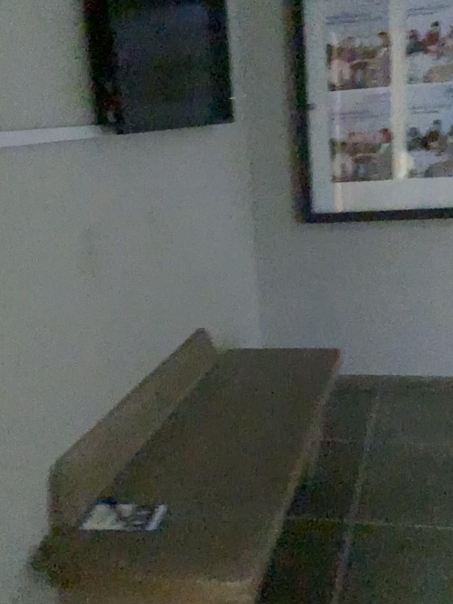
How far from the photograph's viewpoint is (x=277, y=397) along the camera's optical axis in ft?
9.33

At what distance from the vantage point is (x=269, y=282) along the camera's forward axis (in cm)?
415

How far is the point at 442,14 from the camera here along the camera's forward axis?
3642mm

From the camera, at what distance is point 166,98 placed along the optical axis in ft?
9.10

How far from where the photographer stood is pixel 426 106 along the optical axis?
12.3ft

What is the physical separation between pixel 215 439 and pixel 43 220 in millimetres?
869

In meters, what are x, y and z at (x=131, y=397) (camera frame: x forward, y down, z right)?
(2.67, 0.31, -0.31)

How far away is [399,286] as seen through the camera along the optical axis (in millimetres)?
4001

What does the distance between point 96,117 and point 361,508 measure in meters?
1.66

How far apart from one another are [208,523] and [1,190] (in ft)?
3.05

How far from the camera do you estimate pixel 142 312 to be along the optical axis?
9.27 ft

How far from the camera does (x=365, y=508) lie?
295 centimetres

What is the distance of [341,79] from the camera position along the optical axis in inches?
151

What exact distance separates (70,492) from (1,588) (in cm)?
32

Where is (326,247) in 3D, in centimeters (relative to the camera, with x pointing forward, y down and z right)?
(404, -27, 50)

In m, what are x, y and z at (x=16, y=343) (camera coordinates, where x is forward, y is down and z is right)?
(1.96, 0.10, -0.50)
